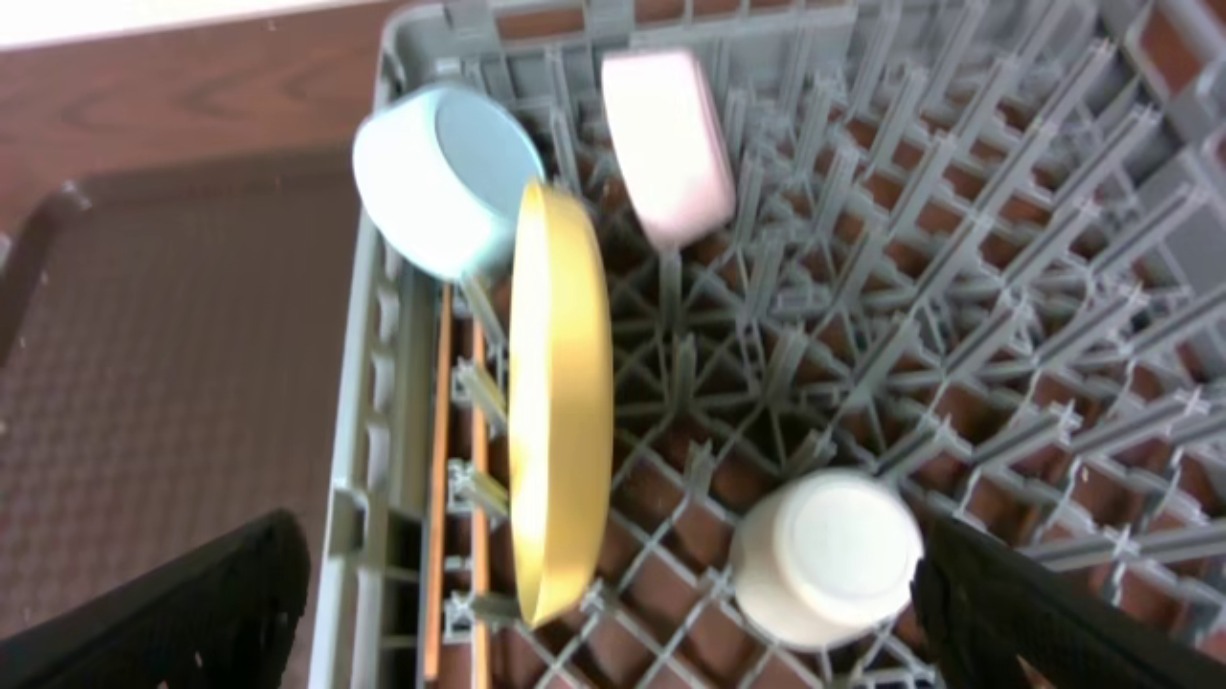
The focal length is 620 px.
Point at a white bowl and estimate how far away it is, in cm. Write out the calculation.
Pixel: (667, 117)
Endpoints: (644, 50), (694, 239)
Span in pixels = √((694 − 644)² + (239 − 50)²) = 196 px
Real span ≈ 10.5 cm
Depth = focal length × real span / span in pixels = 620 × 10.5 / 196 = 33.2 cm
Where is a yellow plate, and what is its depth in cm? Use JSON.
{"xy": [558, 383], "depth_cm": 18.9}
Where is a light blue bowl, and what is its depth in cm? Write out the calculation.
Pixel: (451, 177)
Endpoints: (397, 102), (505, 259)
Span in pixels = √((505 − 397)² + (259 − 102)²) = 191 px
Real span ≈ 10.4 cm
Depth = focal length × real span / span in pixels = 620 × 10.4 / 191 = 33.8 cm
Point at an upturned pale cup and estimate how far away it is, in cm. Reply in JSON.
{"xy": [824, 555], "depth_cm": 24.2}
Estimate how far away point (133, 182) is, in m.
0.486
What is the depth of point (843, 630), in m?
0.244
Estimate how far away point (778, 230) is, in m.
0.419
